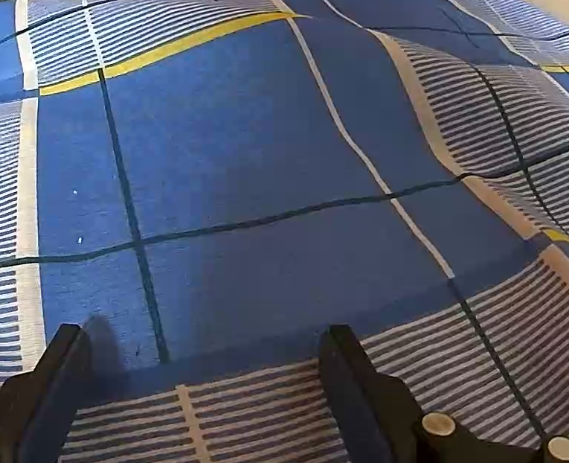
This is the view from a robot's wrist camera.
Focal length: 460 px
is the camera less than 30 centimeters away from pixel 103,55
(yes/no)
yes
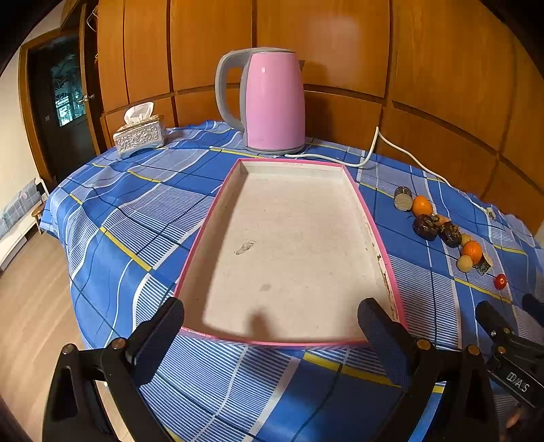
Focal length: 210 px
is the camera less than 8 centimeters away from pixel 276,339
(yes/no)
no
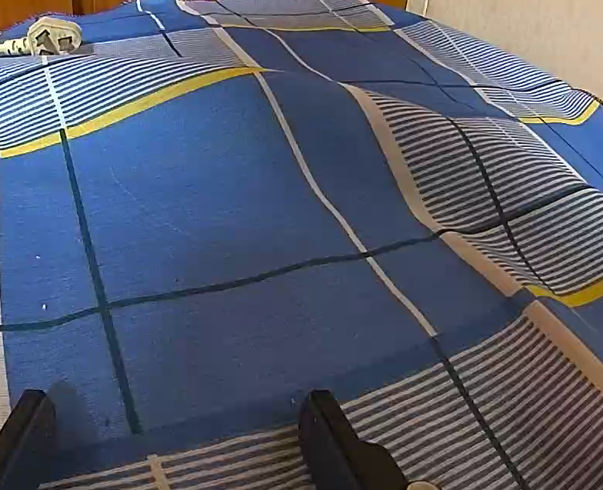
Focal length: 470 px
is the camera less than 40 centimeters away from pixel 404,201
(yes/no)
yes
